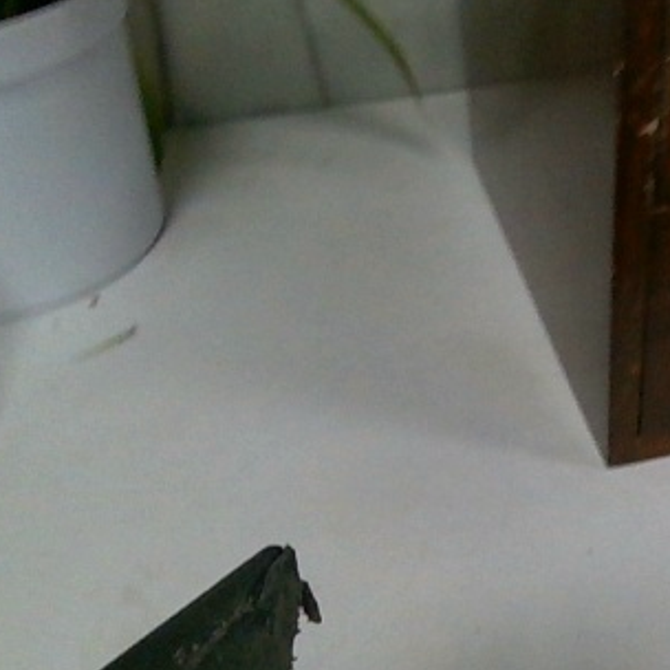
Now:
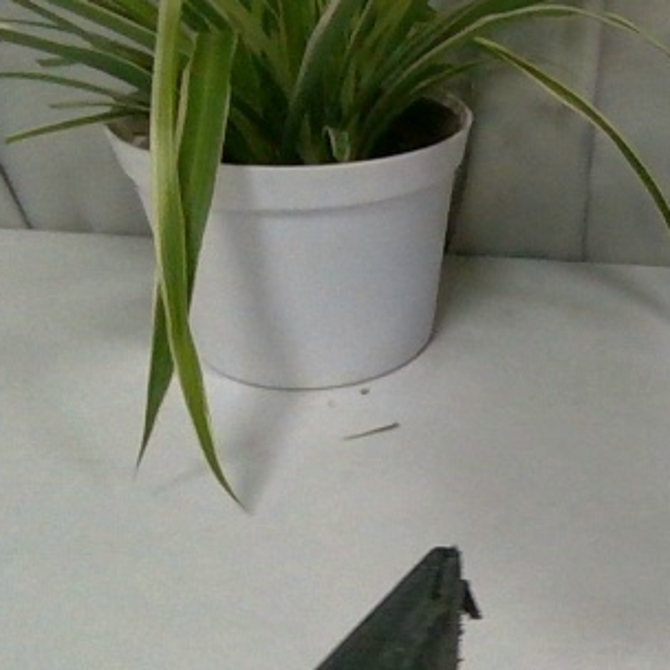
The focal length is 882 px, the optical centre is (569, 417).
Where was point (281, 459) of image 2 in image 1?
[6, 397]
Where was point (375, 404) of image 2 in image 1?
[108, 314]
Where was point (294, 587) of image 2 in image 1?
[39, 532]
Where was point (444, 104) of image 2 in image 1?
out of view
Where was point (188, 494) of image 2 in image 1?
out of view
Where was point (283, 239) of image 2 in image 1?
out of view
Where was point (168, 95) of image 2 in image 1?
out of view
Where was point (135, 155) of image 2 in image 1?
out of view
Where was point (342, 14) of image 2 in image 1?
out of view
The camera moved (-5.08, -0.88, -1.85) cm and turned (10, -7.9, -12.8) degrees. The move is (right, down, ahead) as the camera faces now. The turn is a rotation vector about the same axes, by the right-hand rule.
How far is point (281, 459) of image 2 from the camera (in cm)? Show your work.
Same point in image 1: (6, 397)
Lens distortion: too large to triangulate
Depth ~ 43.2 cm
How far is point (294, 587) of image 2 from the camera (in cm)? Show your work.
Same point in image 1: (39, 532)
Lens distortion: small
Without the rotation = (39, 532) rotated by (-10, 7.9, 12.8) degrees = (153, 575)
Shift in x = 153 - 294 = -141 px
Pixels from centre = 153 - 569 = -416 px
Depth = (focal length * move right - pixels from centre * move ahead) / shift = (882 * (-5.08) - (-416) * (-1.85)) / (-141) = (-4480.56 - 769.6) / (-141) = -5250.16 / (-141) = 37.2 cm
